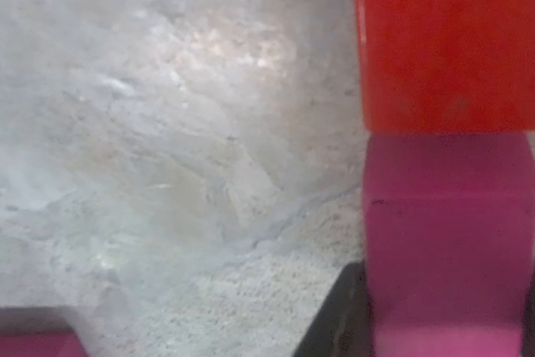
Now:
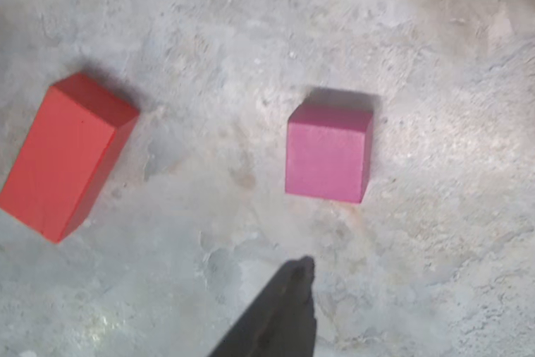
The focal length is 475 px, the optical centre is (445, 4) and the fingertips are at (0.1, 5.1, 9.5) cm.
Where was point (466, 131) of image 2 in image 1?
[245, 329]
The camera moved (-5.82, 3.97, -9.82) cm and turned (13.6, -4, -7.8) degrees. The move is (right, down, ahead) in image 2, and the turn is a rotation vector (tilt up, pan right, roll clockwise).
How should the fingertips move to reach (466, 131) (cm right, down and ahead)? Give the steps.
Same point in image 1: (245, 329)
Lens distortion: small
Corrected for the turn = (245, 329) rotated by (-13.6, 4, 7.8) degrees = (187, 477)
Shift in y = 477 - 131 = 346 px
Pixels from centre = 477 - 4 = 473 px
Depth = (focal length * move down - pixels from centre * move ahead) / shift = (475 * 3.97 - 473 * (-9.82)) / 346 = (1885.75 - (-4644.86)) / 346 = 6530.61 / 346 = 18.9 cm
Right of the camera ≈ 0.8 cm
Down from the camera ≈ 4.7 cm
Offset = (right, down, depth) - fingertips = (0.8, 4.7, 18.9) - (0.1, 5.1, 9.5) = (0.7, -0.4, 9.4) cm
Would closing now pinch that exact spot? no
